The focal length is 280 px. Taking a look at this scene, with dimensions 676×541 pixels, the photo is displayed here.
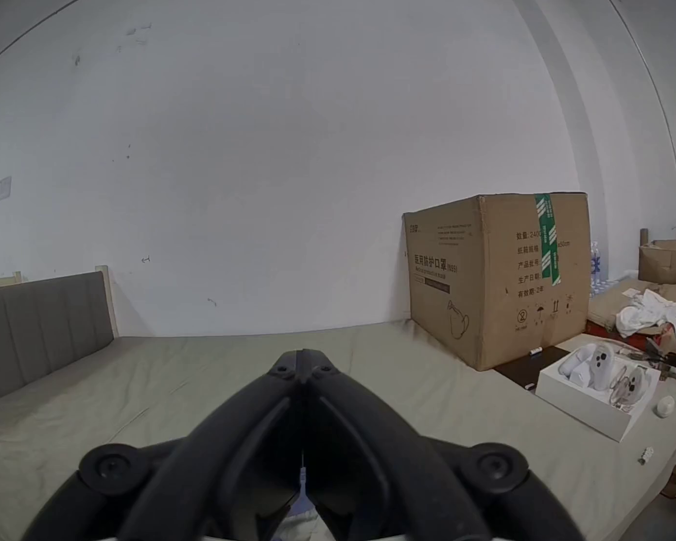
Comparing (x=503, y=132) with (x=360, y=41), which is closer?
(x=360, y=41)

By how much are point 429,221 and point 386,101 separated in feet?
2.25

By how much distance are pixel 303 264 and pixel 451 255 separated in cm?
64.1

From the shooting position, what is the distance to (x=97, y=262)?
3.537 ft

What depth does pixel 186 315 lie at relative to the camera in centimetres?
118.0

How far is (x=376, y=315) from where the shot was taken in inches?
51.36

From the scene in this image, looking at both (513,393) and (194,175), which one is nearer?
(513,393)

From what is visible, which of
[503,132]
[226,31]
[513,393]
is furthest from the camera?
[503,132]

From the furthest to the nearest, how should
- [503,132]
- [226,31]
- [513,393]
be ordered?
[503,132] → [226,31] → [513,393]

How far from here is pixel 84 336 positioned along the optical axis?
33.35 inches

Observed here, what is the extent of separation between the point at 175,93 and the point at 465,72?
163.0 centimetres

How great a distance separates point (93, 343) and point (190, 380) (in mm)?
663

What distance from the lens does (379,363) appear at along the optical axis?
865mm

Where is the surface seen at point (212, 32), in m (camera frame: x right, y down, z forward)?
(-0.658, -1.307, 1.018)

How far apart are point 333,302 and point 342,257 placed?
210 millimetres

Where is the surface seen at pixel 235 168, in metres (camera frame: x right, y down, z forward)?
(-0.463, -0.465, 1.141)

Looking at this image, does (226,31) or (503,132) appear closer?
(226,31)

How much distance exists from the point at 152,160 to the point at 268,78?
71.6cm

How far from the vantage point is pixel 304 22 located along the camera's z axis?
42.81 inches

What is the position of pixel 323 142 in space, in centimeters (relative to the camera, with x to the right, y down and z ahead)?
(-5.7, -59.0, 118.5)

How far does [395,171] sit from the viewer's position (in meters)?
1.24

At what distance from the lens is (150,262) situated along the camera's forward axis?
112.8 centimetres

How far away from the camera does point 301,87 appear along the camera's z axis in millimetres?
1137
